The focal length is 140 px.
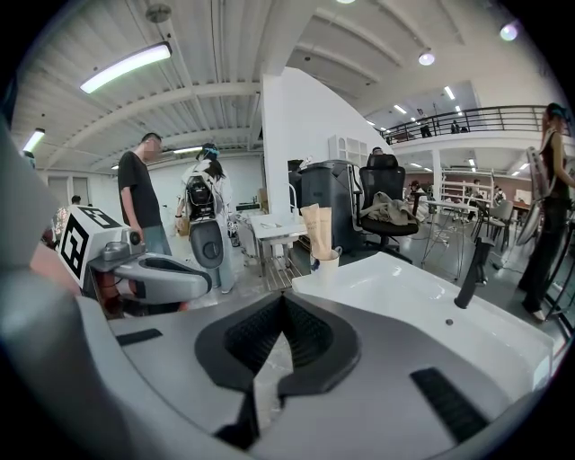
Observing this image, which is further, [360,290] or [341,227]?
[341,227]

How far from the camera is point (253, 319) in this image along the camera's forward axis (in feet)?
0.238

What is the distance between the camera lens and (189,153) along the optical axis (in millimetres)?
3623

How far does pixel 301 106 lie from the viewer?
7.185 ft

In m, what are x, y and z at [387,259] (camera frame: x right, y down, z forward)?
(0.402, 0.125, 0.447)

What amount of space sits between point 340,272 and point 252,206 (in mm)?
2233

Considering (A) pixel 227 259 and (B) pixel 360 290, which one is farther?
(A) pixel 227 259

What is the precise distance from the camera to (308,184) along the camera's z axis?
4.984 feet

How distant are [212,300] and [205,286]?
5.016 feet

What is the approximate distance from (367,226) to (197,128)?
411.4 cm

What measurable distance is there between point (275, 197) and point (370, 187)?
1.107 m

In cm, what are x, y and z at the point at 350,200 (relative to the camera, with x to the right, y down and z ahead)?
(72.8, -29.0, 138.7)

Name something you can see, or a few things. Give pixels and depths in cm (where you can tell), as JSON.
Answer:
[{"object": "cup", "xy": [328, 261], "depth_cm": 32.4}, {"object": "black faucet", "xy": [473, 261]}]

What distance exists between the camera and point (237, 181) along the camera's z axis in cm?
438.0

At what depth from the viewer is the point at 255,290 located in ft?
4.783

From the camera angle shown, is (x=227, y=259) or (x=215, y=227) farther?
(x=227, y=259)

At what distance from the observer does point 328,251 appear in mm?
357

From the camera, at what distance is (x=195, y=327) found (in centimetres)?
5.3
